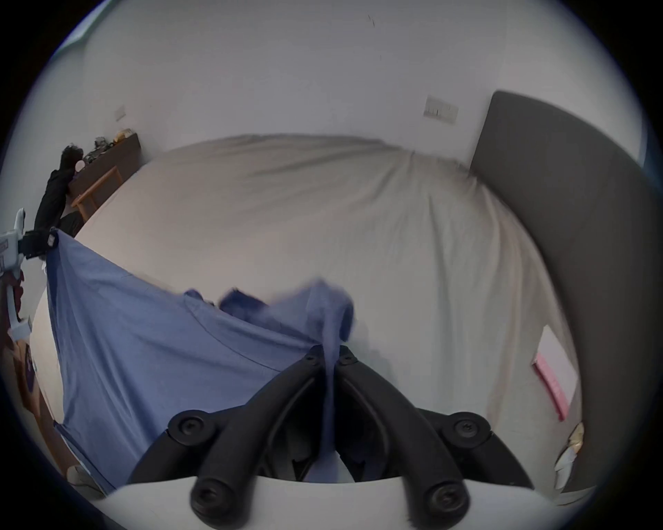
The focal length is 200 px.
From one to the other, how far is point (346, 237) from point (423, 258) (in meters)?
0.162

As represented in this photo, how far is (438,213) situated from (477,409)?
47.1 centimetres

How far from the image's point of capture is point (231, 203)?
0.450 meters

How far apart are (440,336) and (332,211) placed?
1.113 feet

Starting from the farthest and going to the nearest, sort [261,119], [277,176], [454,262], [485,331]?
[261,119] > [277,176] > [454,262] > [485,331]

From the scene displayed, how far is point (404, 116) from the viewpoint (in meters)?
0.737

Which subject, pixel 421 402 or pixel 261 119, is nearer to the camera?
pixel 421 402

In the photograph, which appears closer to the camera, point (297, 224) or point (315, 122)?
point (297, 224)

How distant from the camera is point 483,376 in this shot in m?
0.221

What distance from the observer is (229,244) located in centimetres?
36.1

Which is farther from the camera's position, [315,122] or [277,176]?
[315,122]

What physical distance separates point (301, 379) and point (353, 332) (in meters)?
0.206

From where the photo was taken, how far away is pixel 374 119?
77.9cm

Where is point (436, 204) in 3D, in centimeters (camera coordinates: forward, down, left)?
(50.6, -17.8, -30.7)

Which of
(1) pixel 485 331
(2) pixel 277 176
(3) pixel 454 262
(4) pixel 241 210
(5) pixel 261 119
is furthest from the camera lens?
(5) pixel 261 119

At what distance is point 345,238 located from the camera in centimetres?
38.8

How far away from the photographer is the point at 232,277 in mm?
314

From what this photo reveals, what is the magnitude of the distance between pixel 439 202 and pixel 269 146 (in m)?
0.714

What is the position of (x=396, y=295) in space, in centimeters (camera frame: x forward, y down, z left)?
(31.3, 5.0, -10.9)

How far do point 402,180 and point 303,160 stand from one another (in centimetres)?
34.6

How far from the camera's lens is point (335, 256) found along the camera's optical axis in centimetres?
35.6

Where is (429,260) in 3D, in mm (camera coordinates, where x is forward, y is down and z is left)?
(366, -10, -198)

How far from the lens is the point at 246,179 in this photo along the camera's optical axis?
1.741 feet
